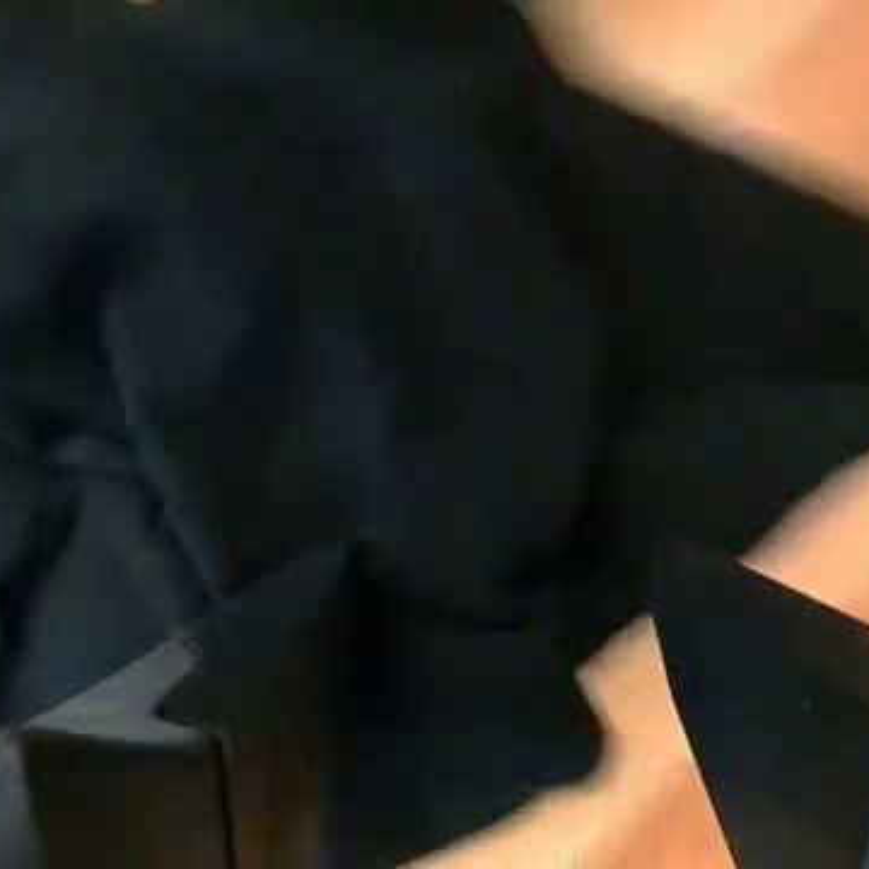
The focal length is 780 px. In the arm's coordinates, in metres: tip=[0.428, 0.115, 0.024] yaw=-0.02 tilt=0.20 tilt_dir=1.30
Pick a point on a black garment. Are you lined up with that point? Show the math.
Black garment: pixel (341, 317)
Spot straight below the gripper: (495, 535)
Gap right in the picture ≈ -0.025 m
Gap up in the picture ≈ 0.036 m
Picture right, in the arm's axes = (cos(yaw), sin(yaw)) = (cos(-0.02), sin(-0.02)) = (1.000, -0.020)
Picture up, in the arm's axes = (-sin(yaw), cos(yaw)) = (0.020, 1.000)
Move = gap right · picture right + gap up · picture up = -0.025 · (1.000, -0.020) + 0.036 · (0.020, 1.000) = (-0.024, 0.036) m
New position = tip + move = (0.428, 0.115) + (-0.024, 0.036) = (0.404, 0.151) m
Distance to move = √((-0.024)² + 0.036²) = 0.043 m
Lined up (within 0.02 m)? 0.043 ≥ 0.02, so no
